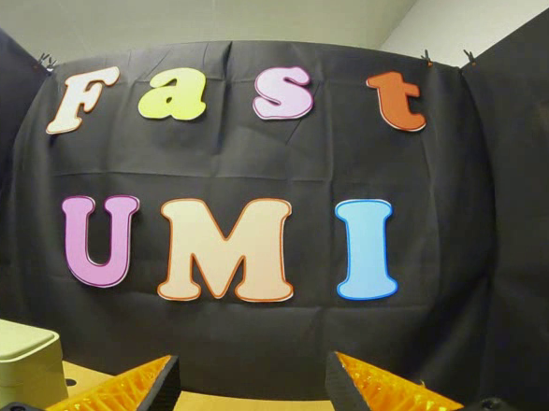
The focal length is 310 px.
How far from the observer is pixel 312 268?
0.74m

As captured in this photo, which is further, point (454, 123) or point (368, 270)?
point (454, 123)

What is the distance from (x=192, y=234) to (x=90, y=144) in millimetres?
535

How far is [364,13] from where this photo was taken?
193.2 cm

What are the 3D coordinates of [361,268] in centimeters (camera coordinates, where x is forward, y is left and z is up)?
(73.5, -22.8, -18.3)

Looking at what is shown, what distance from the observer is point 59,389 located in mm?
316

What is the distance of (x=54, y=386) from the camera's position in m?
0.30

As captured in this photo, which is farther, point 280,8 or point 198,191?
point 280,8

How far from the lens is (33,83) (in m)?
0.87

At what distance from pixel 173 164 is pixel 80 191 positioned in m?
0.33

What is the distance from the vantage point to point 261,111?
34.88 inches

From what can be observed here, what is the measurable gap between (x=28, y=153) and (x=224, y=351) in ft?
3.60

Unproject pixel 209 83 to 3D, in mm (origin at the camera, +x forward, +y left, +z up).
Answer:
(933, 215, 481)

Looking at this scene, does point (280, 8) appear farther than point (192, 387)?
Yes

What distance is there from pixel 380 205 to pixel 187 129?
628 millimetres

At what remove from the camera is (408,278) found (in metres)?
0.72

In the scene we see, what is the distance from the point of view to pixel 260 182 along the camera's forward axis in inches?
32.01

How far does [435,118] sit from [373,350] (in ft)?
2.82

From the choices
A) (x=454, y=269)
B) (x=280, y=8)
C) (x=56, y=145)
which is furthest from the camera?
(x=280, y=8)

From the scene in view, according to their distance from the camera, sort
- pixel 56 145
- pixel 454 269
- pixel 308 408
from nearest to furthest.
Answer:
pixel 308 408 < pixel 454 269 < pixel 56 145

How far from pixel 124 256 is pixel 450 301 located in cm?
93.4

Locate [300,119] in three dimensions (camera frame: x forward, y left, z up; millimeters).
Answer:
(887, -83, 305)

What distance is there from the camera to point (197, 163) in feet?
2.73
